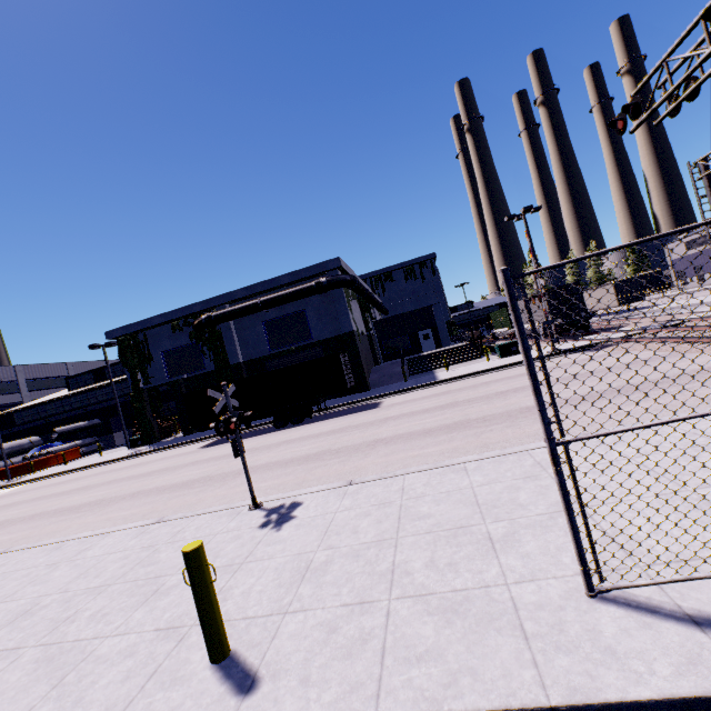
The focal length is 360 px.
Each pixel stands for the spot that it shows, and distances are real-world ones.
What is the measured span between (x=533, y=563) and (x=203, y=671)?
3594 mm

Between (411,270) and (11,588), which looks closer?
(11,588)

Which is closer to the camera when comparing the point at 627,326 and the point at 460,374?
the point at 460,374

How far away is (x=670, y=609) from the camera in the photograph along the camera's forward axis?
292 centimetres

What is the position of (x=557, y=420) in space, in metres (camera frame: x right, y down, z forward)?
(1.87, 0.60, 3.30)

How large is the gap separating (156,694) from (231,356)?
28.0 meters

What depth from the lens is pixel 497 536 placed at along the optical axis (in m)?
4.55

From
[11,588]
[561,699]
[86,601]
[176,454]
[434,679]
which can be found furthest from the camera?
[176,454]

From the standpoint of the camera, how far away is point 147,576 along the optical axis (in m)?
6.02

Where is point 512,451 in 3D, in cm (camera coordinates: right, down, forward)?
(320, 195, 723)

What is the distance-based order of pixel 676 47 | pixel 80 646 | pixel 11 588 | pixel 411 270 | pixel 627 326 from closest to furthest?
pixel 80 646, pixel 11 588, pixel 676 47, pixel 627 326, pixel 411 270

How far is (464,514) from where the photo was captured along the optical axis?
208 inches

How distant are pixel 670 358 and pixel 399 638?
49.6 ft

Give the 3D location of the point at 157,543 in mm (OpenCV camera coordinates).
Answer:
(-4112, 3904, 7371)

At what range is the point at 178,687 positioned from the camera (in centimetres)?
346

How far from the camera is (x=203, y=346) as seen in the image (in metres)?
30.9

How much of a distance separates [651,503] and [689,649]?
2.20m

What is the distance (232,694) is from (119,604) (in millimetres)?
3271

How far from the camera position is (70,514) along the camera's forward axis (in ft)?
43.8

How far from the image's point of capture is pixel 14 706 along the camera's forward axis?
3.79 meters

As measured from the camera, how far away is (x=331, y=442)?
13961mm

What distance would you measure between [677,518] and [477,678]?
3.01 meters

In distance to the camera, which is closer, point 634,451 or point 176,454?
point 634,451
